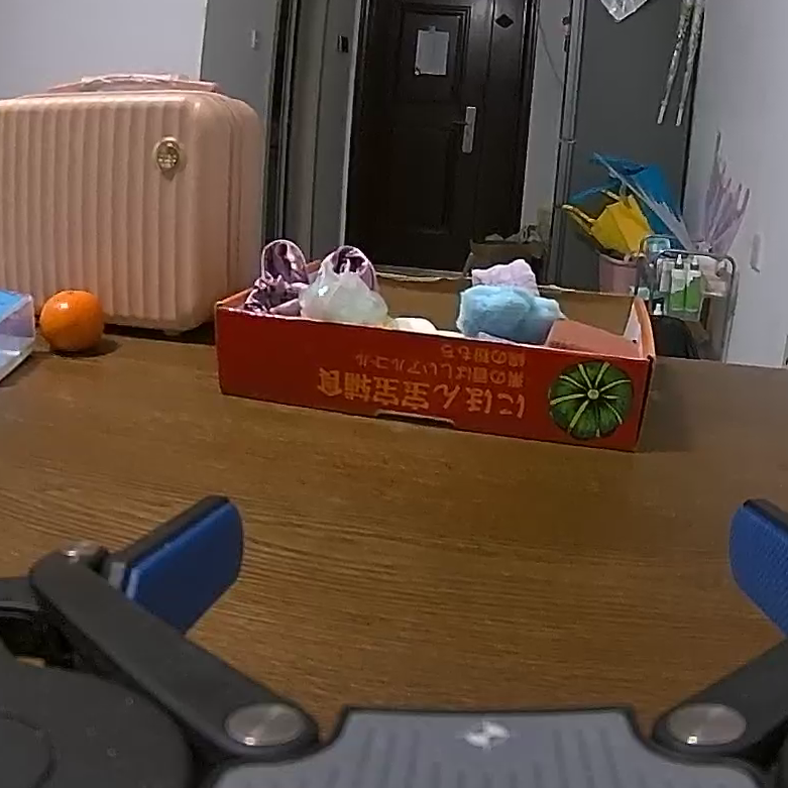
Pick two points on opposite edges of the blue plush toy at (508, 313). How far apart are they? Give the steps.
Real size ~ 8.0 cm
Edges: (459, 307), (556, 320)
Apparent size = sqrt((556 - 459)**2 + (320 - 307)**2) = 98 px
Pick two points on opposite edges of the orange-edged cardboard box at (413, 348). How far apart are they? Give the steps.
Real size ~ 32.9 cm
Edges: (215, 326), (649, 375)
Apparent size = sqrt((649 - 215)**2 + (375 - 326)**2) = 437 px
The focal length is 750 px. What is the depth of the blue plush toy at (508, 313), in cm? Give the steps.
Depth = focal length * real size / apparent size = 750 * 8.0 / 98 = 61.2 cm
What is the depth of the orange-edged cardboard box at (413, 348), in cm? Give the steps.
Depth = focal length * real size / apparent size = 750 * 32.9 / 437 = 56.5 cm
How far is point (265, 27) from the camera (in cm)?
336.1
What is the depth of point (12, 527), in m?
0.344
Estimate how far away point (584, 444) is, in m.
0.539
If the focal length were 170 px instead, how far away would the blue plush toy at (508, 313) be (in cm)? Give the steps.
Depth = focal length * real size / apparent size = 170 * 8.0 / 98 = 13.9 cm
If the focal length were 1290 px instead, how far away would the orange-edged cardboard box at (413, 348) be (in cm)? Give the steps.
Depth = focal length * real size / apparent size = 1290 * 32.9 / 437 = 97.1 cm
